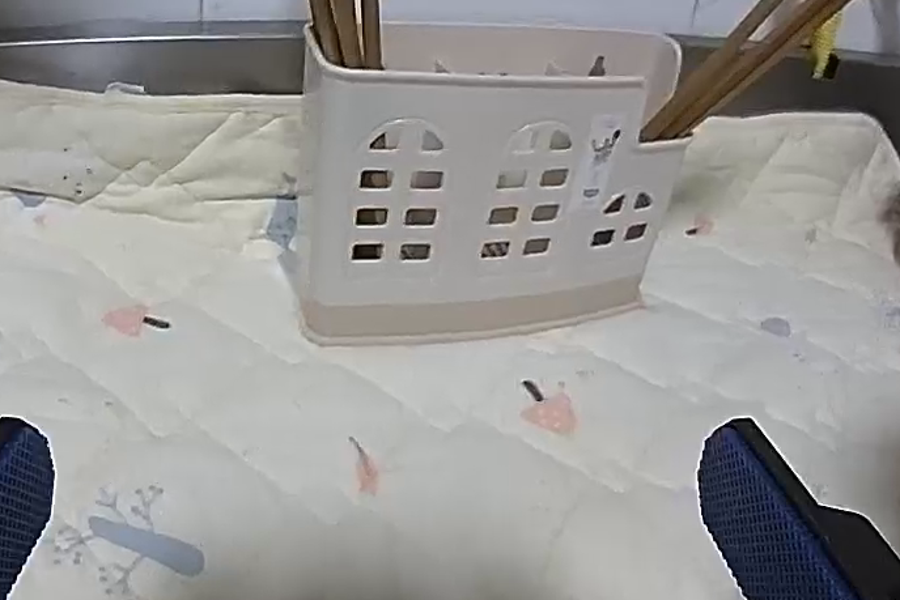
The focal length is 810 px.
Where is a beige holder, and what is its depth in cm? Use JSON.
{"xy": [480, 183], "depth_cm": 35.9}
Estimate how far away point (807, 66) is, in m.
0.544
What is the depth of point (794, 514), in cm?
7.5
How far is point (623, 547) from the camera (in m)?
0.293
